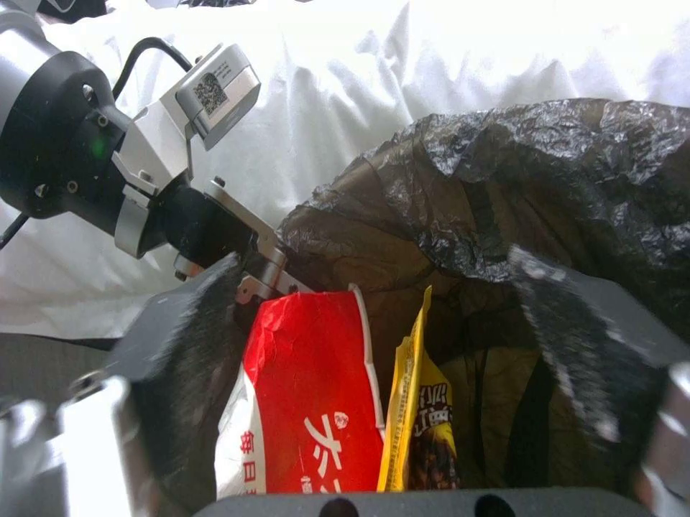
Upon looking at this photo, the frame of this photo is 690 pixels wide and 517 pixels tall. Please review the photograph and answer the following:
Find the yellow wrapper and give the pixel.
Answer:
(410, 401)

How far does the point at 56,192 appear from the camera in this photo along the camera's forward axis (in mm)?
170

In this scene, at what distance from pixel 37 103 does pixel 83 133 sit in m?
0.02

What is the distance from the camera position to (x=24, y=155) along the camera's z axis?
0.15 metres

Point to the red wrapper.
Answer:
(310, 401)

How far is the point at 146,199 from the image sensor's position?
0.18 m

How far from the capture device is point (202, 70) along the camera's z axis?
179mm

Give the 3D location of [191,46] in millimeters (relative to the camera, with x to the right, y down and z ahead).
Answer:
(-141, -143, 312)

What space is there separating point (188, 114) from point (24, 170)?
0.07 m

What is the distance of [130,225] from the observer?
0.18 metres

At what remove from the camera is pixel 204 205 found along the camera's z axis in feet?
0.64

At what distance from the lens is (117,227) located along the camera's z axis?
185mm

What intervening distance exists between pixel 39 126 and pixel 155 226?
59 mm

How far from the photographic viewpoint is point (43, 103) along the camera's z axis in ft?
0.50

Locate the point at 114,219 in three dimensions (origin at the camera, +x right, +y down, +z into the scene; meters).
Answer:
(-0.124, -0.015, 0.184)
